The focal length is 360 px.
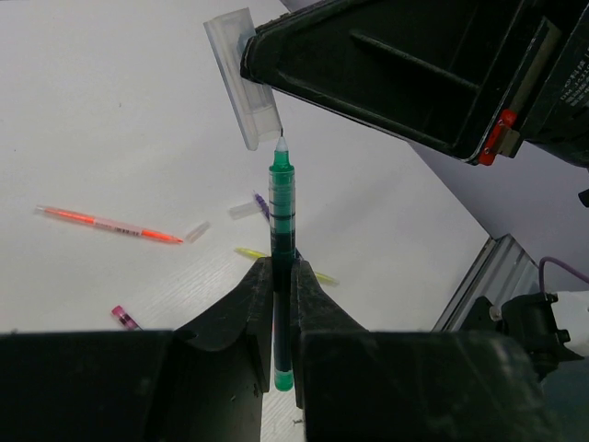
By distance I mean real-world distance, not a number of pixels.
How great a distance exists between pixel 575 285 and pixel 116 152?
2.701 ft

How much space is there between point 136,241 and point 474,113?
0.358 meters

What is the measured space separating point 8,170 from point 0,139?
0.130 feet

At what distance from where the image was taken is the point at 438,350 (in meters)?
0.033

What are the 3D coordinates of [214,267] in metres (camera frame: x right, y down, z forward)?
(-0.095, 0.048, 0.418)

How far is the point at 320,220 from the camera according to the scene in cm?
52.3

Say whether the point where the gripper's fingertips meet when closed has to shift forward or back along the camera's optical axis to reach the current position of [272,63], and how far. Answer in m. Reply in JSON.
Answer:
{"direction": "back", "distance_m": 0.040}

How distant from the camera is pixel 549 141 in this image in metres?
0.174

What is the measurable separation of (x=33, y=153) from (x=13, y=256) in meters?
0.120

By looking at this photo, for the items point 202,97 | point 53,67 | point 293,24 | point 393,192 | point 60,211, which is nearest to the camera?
point 293,24

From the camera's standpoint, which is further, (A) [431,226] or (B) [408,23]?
(A) [431,226]

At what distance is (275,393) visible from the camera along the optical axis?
383 millimetres

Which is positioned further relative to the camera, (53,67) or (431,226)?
(431,226)

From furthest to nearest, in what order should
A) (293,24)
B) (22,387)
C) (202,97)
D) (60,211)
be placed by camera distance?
1. (202,97)
2. (60,211)
3. (293,24)
4. (22,387)

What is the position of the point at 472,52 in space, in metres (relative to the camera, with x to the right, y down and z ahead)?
(0.063, -0.062, 0.128)

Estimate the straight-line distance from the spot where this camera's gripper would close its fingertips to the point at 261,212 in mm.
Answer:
338

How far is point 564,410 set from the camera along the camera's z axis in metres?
0.564

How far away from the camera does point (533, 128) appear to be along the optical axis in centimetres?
13.0

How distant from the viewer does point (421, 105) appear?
0.135 metres

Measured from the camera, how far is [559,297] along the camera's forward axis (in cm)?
42.0

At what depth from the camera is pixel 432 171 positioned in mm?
717

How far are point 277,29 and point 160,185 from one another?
1.192 ft

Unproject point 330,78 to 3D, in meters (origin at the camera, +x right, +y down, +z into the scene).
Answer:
(0.011, -0.049, 0.119)

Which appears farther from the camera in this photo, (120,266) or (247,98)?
(120,266)

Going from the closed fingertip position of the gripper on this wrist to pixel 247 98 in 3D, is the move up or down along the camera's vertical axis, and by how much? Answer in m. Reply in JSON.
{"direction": "up", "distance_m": 0.058}

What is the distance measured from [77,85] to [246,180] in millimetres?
238

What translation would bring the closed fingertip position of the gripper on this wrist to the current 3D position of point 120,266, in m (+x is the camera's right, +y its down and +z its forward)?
(-0.178, 0.026, 0.221)
